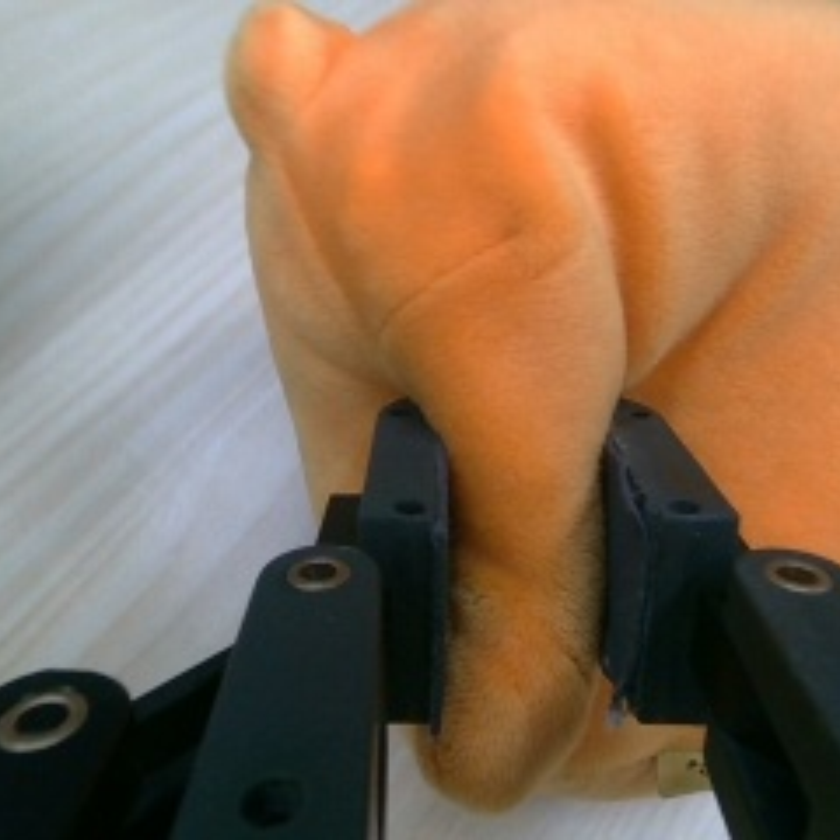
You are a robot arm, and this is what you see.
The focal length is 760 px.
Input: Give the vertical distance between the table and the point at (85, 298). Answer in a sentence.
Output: Its height is 0.0 cm.
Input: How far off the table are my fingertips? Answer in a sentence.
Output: I'd estimate 5.7 cm.
